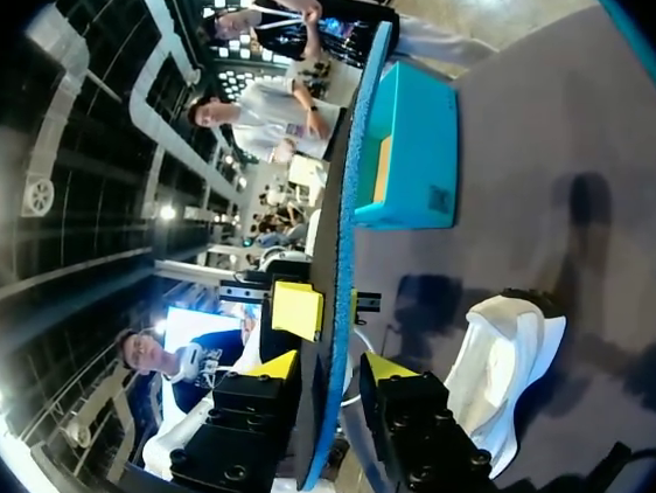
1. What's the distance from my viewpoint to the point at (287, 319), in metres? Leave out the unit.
0.127
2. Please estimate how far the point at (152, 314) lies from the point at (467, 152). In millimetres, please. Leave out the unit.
7042
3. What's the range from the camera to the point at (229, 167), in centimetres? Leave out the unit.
678.2
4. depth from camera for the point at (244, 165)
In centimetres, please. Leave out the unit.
677.3
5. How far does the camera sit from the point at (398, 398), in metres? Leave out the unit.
0.068
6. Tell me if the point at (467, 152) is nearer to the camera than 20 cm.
no
